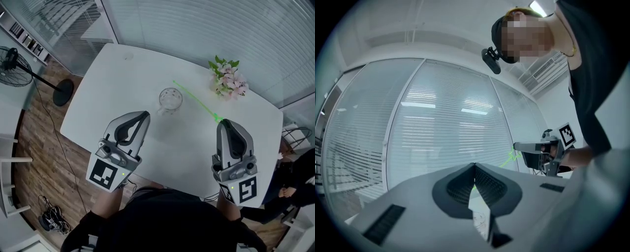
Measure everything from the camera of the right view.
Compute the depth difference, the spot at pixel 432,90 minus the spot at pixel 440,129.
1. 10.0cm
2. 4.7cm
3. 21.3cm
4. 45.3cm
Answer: 1
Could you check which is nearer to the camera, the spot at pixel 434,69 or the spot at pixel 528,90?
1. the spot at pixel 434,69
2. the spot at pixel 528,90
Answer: 1
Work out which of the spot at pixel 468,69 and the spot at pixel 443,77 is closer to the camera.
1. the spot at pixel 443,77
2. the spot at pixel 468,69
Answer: 1
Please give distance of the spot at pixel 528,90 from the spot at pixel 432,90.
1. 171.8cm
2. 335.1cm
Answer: 2
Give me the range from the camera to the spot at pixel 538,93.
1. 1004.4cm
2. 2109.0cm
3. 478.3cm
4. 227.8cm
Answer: 4
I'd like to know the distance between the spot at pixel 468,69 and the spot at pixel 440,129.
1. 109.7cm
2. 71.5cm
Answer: 1
